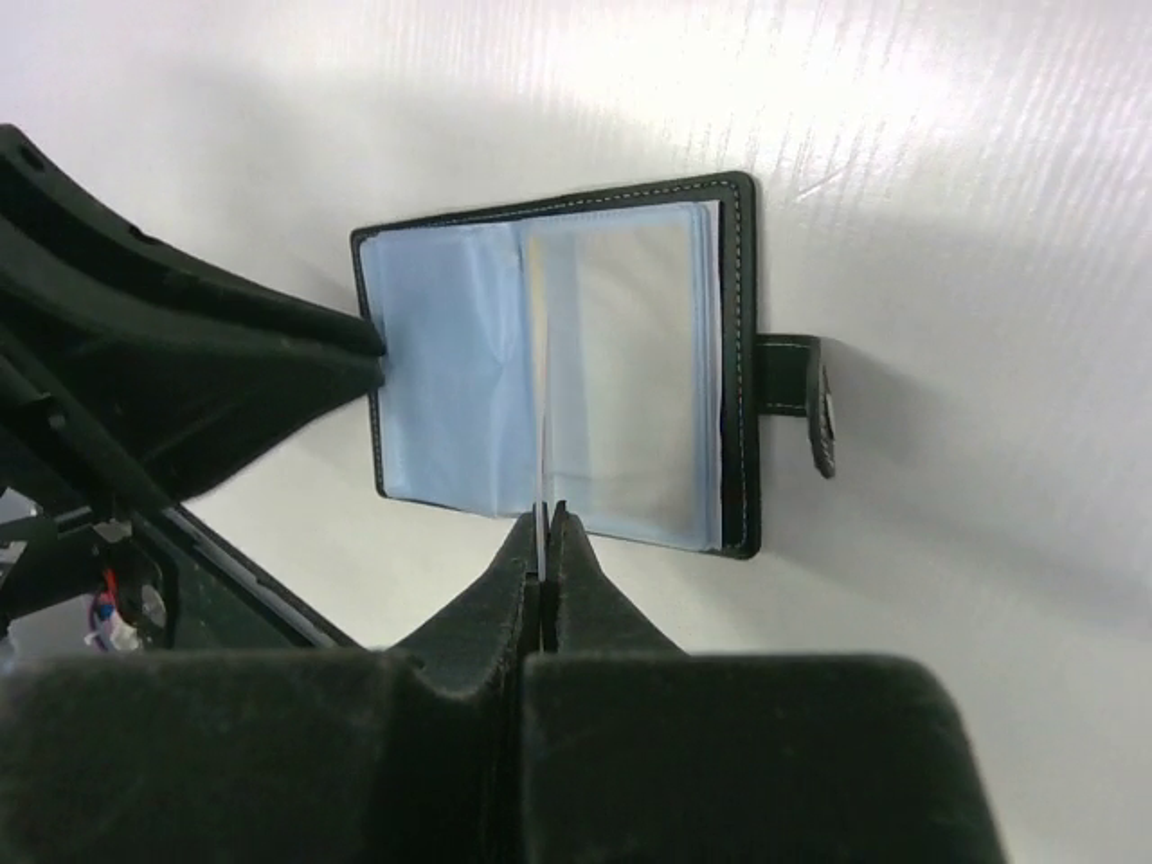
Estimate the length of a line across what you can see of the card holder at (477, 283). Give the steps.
Real span: about 10.2 cm
Edges: (577, 196), (612, 534)
Apparent span = sqrt((612 - 577)^2 + (534 - 196)^2) = 340 px
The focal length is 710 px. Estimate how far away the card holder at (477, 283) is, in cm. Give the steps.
Depth = focal length * real span / apparent span = 710 * 10.2 / 340 = 21.3 cm
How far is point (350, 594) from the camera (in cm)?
32.6
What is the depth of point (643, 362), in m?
0.199
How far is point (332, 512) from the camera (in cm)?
31.8
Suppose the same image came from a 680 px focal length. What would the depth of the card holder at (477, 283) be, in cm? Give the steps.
Depth = focal length * real span / apparent span = 680 * 10.2 / 340 = 20.4 cm
